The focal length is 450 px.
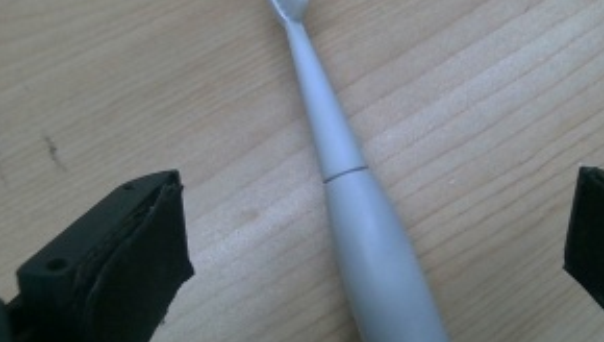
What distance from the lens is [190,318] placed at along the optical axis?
0.522ft

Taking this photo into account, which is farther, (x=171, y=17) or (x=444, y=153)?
(x=171, y=17)

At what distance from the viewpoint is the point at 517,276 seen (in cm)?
14.7

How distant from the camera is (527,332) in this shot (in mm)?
144

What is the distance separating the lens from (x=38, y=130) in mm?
178

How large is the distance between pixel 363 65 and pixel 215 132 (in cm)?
6.0

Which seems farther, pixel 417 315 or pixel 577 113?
pixel 577 113

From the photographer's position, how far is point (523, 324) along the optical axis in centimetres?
14.4

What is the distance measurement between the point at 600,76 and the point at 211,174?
14.4 centimetres

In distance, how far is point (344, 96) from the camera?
165mm

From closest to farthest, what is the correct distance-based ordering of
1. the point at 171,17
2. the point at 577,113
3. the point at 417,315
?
1. the point at 417,315
2. the point at 577,113
3. the point at 171,17

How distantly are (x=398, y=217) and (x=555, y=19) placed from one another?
95 mm

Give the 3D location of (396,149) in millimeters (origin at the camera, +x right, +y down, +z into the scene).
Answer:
(34, -8, 160)

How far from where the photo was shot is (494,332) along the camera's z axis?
0.476 feet

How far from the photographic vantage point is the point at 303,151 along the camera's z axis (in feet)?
0.537

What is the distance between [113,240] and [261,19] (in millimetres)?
124

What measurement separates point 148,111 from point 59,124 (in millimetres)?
35

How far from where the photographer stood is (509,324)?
5.71 inches

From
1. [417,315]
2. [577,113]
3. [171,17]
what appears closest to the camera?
[417,315]

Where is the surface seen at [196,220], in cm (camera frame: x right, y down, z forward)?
(-3.7, 1.7, 16.5)

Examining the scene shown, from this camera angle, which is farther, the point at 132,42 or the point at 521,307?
the point at 132,42

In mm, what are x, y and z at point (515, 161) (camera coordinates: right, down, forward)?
(75, -3, 153)

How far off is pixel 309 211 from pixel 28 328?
0.104 meters
